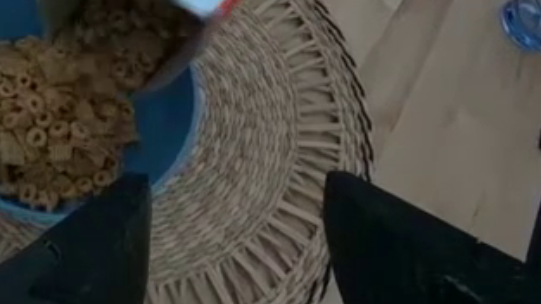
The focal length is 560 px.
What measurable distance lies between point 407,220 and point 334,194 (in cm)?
1.9

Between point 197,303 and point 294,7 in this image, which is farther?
point 294,7

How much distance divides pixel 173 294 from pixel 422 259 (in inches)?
12.06

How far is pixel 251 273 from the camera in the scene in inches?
15.18

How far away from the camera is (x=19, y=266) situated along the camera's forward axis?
0.07 m

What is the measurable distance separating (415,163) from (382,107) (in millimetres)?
52

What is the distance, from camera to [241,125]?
0.42 m

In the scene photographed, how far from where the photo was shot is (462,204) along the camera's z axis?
49.1cm

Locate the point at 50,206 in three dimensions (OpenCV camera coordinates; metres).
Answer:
(-0.129, 0.032, 0.319)

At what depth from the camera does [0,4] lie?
0.999 ft

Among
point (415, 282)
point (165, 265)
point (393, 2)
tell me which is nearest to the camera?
point (415, 282)

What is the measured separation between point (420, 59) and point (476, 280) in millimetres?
476

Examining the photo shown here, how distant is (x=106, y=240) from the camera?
7.3cm

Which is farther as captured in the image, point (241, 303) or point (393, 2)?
point (393, 2)

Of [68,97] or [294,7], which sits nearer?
[68,97]

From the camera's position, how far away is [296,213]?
0.41m

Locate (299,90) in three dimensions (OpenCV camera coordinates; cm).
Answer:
(2.2, -4.9, 44.9)

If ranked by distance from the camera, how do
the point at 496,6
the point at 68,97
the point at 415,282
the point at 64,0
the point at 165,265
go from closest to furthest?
the point at 415,282
the point at 64,0
the point at 68,97
the point at 165,265
the point at 496,6

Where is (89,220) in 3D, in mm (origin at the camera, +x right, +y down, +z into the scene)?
(-26, 10, 79)

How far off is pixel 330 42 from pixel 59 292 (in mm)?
441

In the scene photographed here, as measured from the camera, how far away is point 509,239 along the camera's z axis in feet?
1.64

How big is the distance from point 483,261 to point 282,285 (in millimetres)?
331

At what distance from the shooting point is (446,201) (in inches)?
19.08
